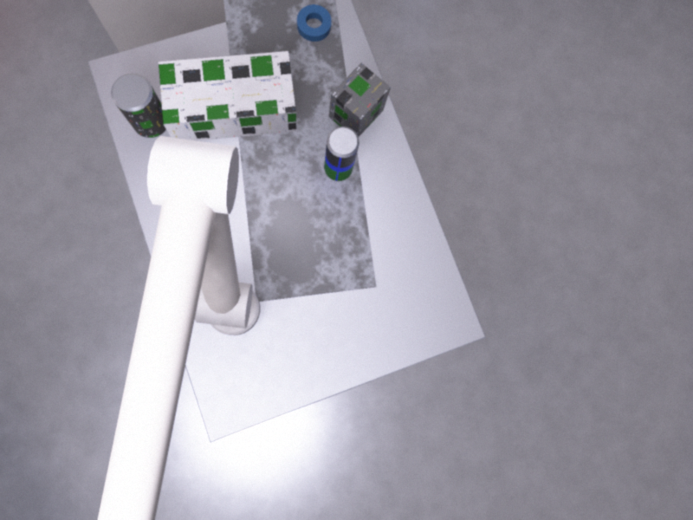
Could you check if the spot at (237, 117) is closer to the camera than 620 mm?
no
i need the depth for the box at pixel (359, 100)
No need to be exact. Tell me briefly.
Depth: 960 mm.
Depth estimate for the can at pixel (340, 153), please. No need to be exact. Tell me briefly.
Roughly 902 mm.
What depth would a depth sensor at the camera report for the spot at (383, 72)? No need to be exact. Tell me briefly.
1729 mm.
